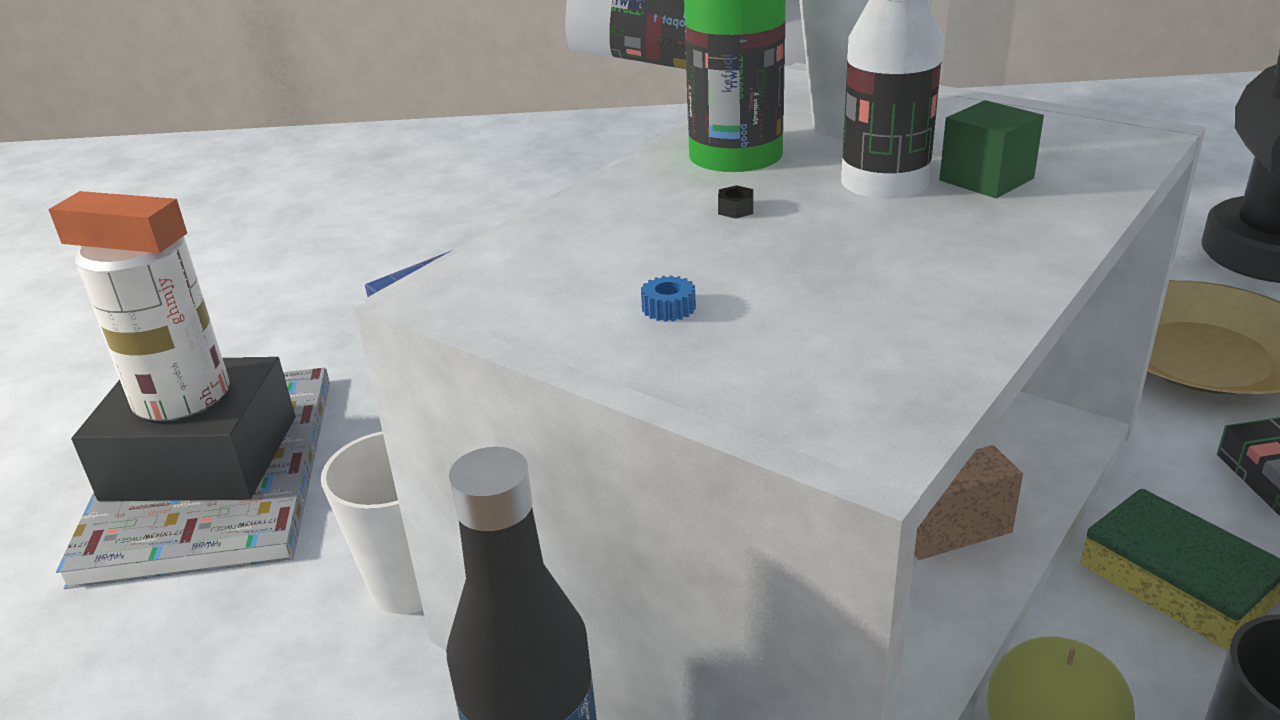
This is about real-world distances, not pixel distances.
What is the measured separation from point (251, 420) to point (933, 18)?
0.51 meters

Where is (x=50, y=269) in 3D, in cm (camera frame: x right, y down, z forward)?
(-60.7, -9.3, 110.1)

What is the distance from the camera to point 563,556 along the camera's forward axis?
1.674ft

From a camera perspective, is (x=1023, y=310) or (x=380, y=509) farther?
(x=380, y=509)

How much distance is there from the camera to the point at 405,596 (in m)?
0.65

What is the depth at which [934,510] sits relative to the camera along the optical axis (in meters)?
0.64

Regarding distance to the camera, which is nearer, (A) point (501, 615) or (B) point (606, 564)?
(A) point (501, 615)

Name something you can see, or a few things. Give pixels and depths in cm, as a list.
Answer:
- gear (668, 298): 49.0 cm
- bottle (511, 604): 42.2 cm

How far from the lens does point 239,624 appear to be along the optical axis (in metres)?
0.66

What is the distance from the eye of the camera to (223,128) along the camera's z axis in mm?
3192

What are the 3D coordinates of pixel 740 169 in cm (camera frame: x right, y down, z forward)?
(6.0, -11.3, 63.5)

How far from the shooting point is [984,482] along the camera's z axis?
641mm

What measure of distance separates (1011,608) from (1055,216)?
0.744 feet

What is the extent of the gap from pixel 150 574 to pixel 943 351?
1.752ft

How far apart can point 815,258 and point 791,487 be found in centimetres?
17.7

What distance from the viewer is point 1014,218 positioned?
22.20 inches

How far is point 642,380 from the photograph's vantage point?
1.487 feet

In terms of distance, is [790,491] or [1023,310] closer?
[790,491]
